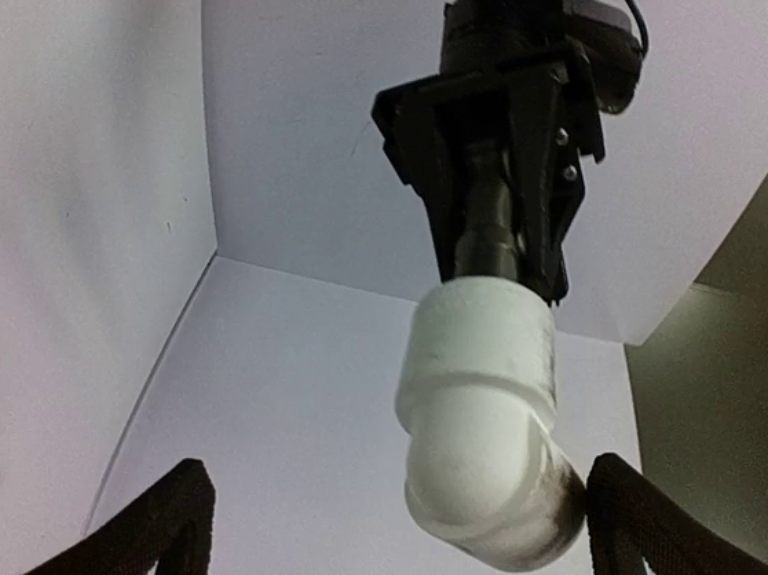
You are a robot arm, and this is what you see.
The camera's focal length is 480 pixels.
The white fitting seen at column 490, row 489 lies roughly 0.021 metres from the fingertips.
